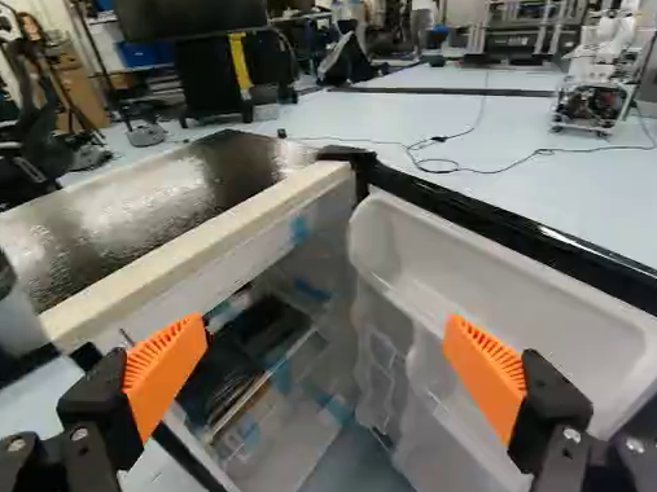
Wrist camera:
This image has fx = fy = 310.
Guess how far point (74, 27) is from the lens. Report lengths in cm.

353.0

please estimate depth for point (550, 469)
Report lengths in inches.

3.6

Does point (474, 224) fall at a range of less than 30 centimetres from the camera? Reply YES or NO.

NO.

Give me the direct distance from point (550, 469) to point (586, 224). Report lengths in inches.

79.4

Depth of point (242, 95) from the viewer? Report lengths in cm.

412.2

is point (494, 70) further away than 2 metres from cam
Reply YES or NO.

YES.

